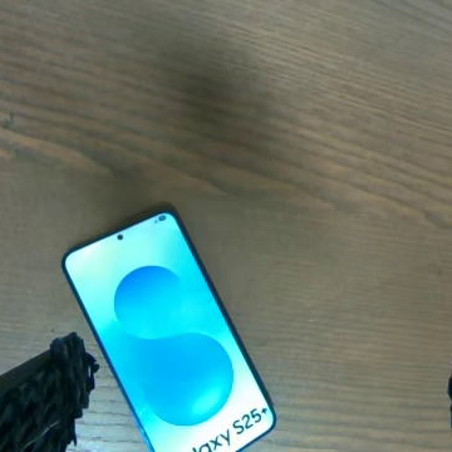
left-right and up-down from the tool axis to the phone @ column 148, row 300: left 75 millimetres and down 80 millimetres
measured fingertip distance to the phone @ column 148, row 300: 175 millimetres
